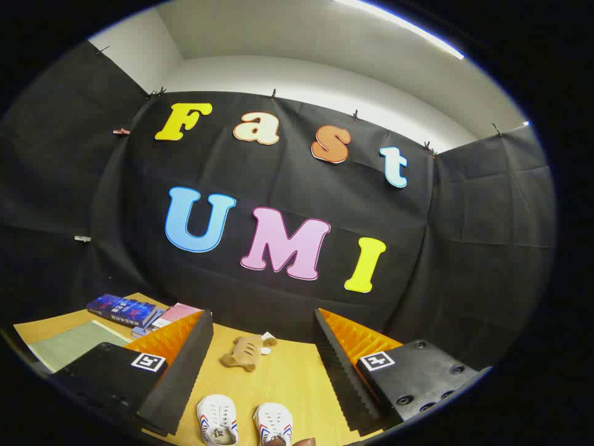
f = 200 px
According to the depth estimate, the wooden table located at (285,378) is eighteen inches from the camera.
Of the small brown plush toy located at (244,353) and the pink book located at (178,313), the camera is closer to the small brown plush toy.
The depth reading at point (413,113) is forty-eight inches.
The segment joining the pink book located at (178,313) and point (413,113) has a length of eighty-four inches.
